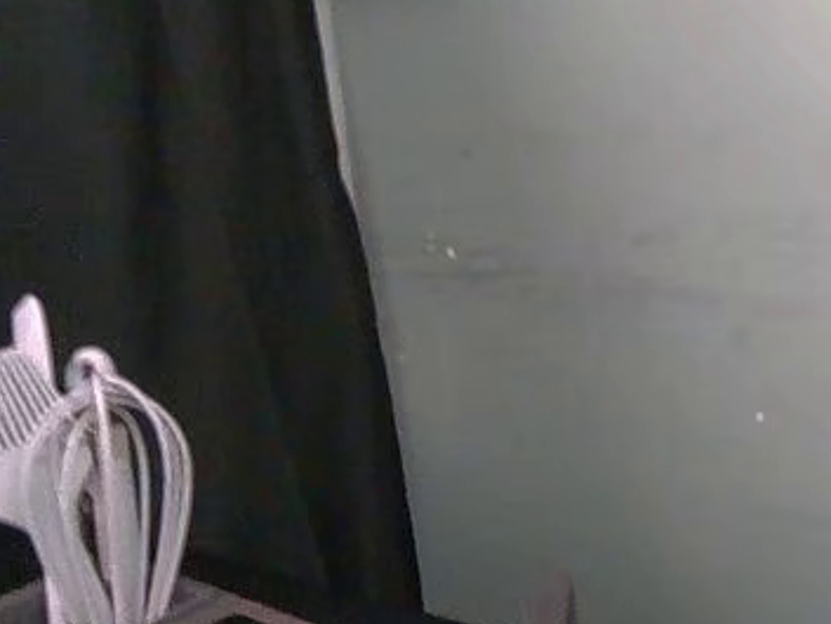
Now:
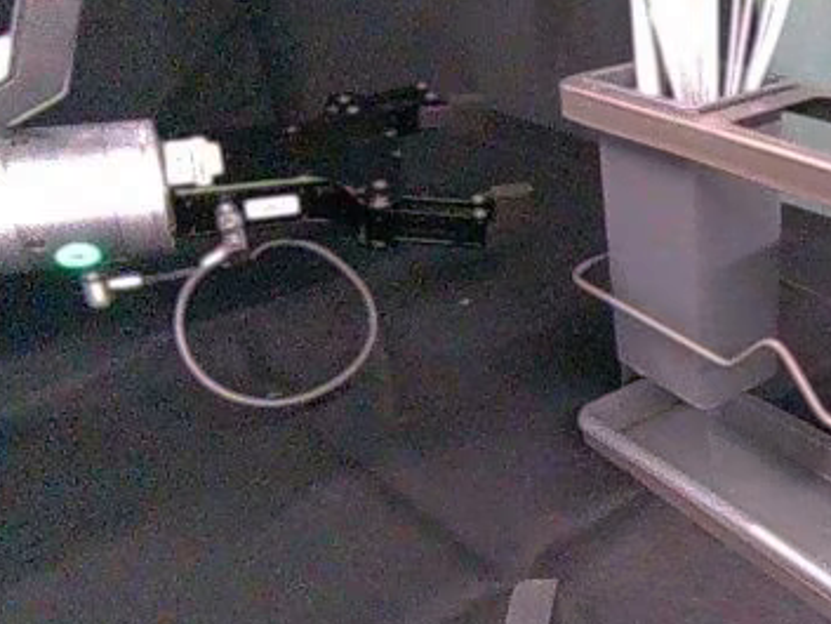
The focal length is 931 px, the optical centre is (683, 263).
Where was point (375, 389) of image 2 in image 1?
out of view
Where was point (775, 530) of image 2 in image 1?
out of view
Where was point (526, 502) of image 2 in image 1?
out of view
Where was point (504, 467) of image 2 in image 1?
out of view
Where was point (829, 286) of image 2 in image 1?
out of view
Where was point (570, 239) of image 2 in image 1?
out of view
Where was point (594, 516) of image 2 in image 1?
out of view
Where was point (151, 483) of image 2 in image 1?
out of view
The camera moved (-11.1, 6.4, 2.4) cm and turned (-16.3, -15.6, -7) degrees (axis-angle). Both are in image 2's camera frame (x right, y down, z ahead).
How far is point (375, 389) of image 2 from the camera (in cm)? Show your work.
Same point in image 1: out of view, so can't triangulate
Estimated depth ≈ 43.9 cm
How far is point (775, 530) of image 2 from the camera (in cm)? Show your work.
Same point in image 1: out of view, so can't triangulate
Estimated depth ≈ 33.9 cm
